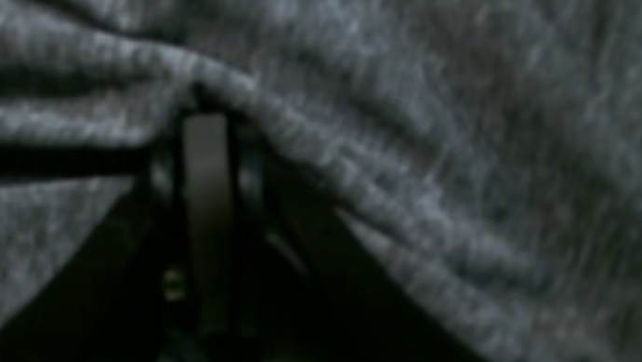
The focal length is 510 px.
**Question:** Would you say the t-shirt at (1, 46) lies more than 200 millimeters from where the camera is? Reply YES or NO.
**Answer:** NO

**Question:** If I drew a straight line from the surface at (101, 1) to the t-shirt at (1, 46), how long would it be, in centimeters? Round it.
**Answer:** 2 centimeters

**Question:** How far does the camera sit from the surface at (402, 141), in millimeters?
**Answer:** 113 millimeters

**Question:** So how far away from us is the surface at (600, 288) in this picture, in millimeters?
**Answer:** 119 millimeters

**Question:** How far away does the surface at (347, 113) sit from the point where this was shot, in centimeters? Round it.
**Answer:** 11 centimeters

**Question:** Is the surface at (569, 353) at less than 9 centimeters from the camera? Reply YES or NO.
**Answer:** NO

